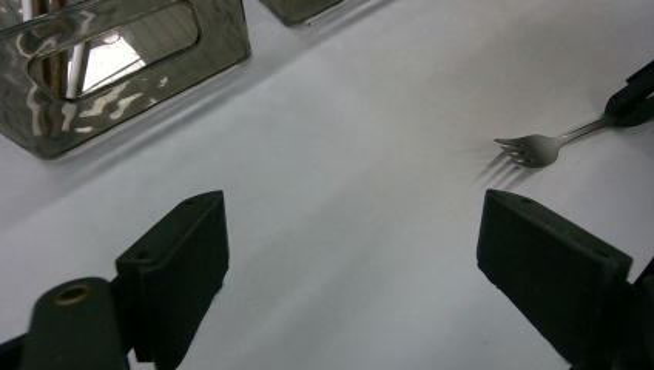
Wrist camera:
Q: camera to the fork located at (532, 147) distance pls
A: Roughly 21.8 cm.
Q: At what distance from the camera does the spot at pixel (411, 322) appear?
A: Roughly 17.1 cm.
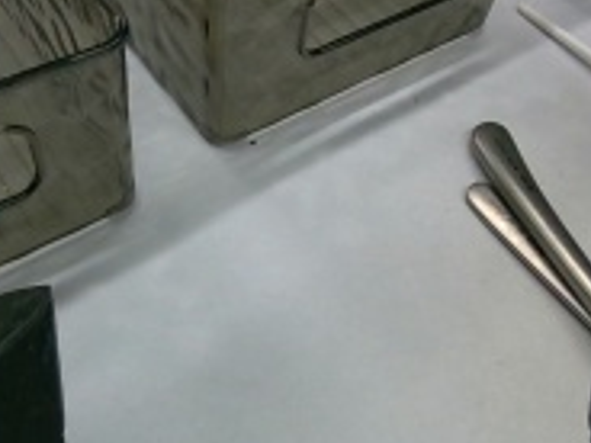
Q: camera to the spot at pixel (374, 78) distance pls
A: Roughly 30.1 cm.
Q: At what distance from the camera does the spot at pixel (261, 91) appear?
A: Roughly 25.8 cm.
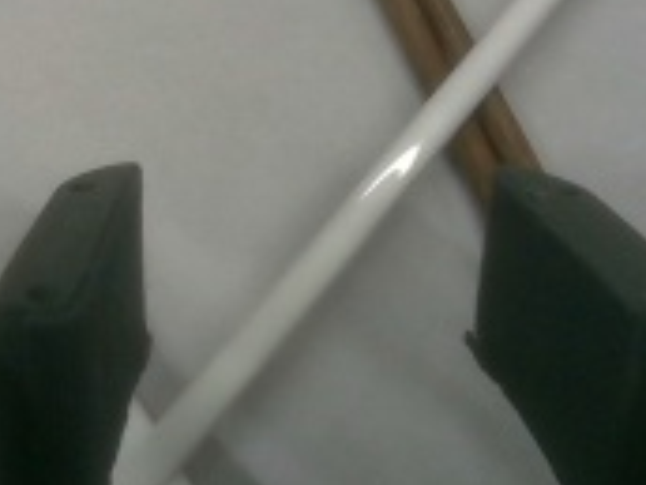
Q: camera to the spot at pixel (606, 77) distance pls
A: Roughly 13.1 cm.
Q: At what distance from the camera does the brown chopsticks located at (411, 1) appear?
A: Roughly 13.0 cm.
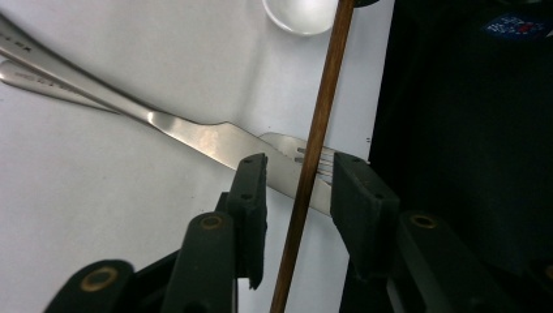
Q: camera to the spot at pixel (448, 31) distance pls
A: Roughly 22.5 cm.
Q: At what distance from the camera does the knife located at (196, 133) appear?
A: Roughly 14.2 cm.
